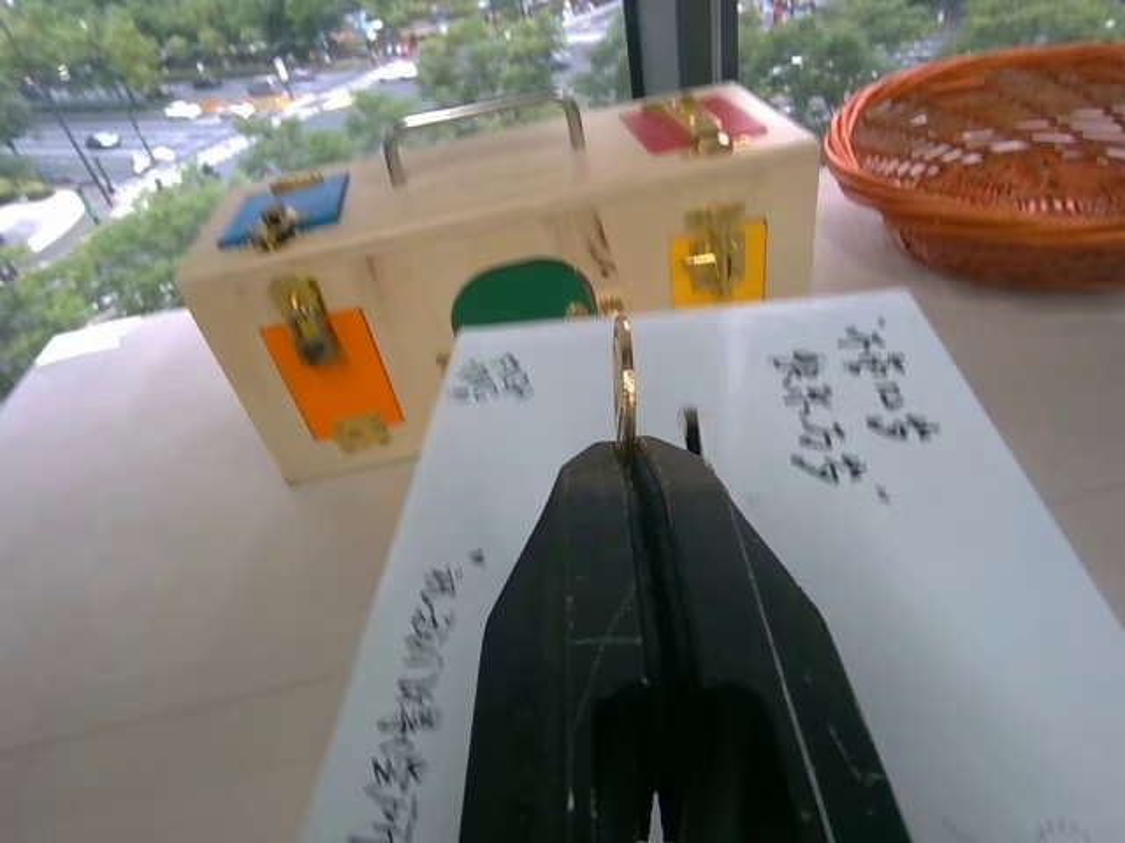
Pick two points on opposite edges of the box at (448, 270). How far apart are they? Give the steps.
Actual span ~ 28.0 cm
Opposite edges: (222, 364), (797, 126)
Span in pixels = sqrt((797 - 222)**2 + (364 - 126)**2) = 622 px
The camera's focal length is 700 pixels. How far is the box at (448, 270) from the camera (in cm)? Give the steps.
Depth = focal length * actual span / span in pixels = 700 * 28.0 / 622 = 31.5 cm
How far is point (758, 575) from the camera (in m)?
0.07
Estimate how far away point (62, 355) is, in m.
0.52
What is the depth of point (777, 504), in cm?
12.2
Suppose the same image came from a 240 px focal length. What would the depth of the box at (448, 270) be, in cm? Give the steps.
Depth = focal length * actual span / span in pixels = 240 * 28.0 / 622 = 10.8 cm
